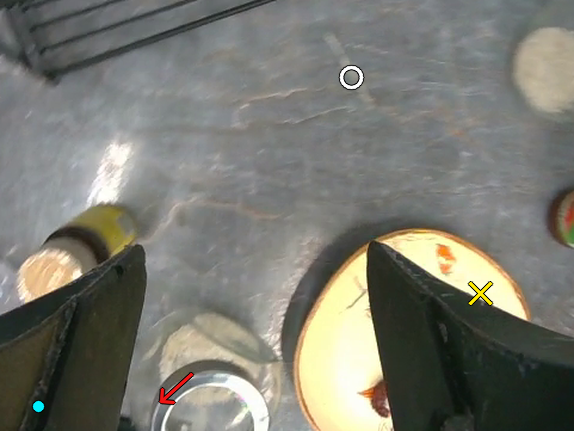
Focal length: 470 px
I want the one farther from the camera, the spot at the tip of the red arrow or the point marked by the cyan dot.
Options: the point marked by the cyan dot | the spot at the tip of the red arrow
the spot at the tip of the red arrow
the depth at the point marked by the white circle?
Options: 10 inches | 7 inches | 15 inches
15 inches
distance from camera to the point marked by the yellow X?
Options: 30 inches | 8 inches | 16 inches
16 inches
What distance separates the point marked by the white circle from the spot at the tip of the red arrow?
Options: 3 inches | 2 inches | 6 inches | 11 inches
11 inches
